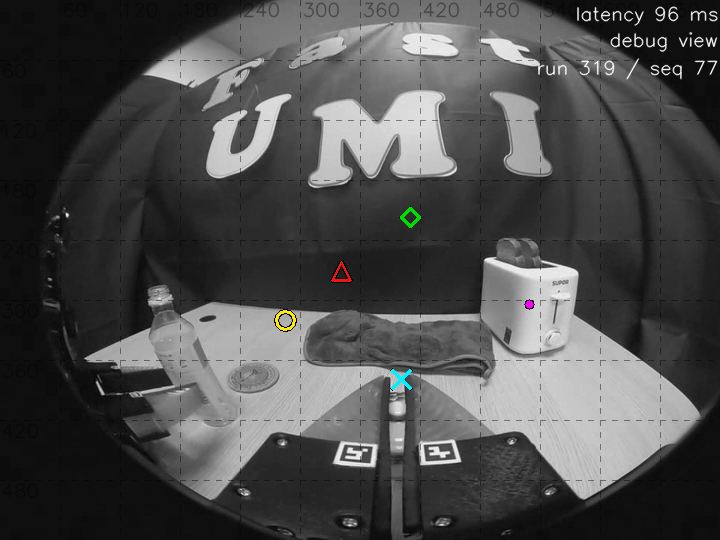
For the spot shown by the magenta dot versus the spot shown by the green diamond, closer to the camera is the spot shown by the magenta dot.
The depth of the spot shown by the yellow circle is 59 cm.
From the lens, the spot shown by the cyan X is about 32 cm away.
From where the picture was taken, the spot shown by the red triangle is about 60 cm away.
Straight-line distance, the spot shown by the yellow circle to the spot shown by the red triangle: 21 cm.
